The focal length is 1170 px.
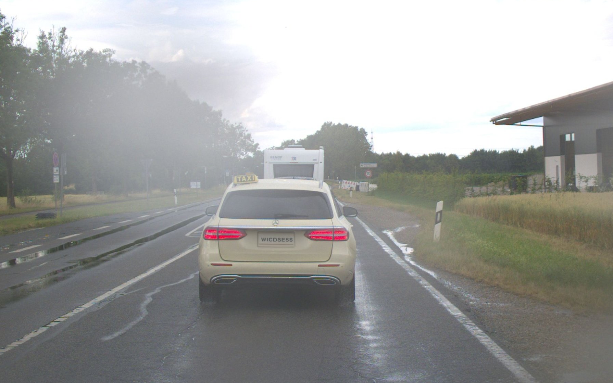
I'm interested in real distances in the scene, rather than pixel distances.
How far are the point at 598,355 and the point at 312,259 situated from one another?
3566 millimetres

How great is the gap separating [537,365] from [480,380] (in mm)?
1311

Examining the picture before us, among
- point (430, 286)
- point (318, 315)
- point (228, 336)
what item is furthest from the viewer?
point (430, 286)

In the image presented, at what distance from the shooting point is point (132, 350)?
10210 mm

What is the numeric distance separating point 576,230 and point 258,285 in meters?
20.1

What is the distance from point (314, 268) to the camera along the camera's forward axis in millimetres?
12642

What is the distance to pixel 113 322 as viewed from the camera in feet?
40.0

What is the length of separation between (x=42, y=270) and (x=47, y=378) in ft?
36.9

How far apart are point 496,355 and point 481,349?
0.20m

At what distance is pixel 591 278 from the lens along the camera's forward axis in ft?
52.1

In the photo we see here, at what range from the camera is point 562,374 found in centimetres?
940

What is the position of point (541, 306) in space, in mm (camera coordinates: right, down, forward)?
(2774, 1354, 13868)

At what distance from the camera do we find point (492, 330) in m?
11.5

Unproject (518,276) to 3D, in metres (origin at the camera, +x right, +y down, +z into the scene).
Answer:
(3.00, 1.20, 16.57)

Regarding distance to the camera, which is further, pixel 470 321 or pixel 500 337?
pixel 470 321

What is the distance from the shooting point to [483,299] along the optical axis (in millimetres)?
14757

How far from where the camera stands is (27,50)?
5879 centimetres

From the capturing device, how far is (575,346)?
10.9 metres

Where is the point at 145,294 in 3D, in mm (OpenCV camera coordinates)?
(-2048, 1304, 14881)

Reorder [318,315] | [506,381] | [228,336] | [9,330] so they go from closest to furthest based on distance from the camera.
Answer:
[506,381] → [228,336] → [9,330] → [318,315]

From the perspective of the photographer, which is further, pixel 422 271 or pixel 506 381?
pixel 422 271

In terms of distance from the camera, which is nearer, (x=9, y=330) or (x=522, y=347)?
(x=522, y=347)

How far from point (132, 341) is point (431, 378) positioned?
316 cm
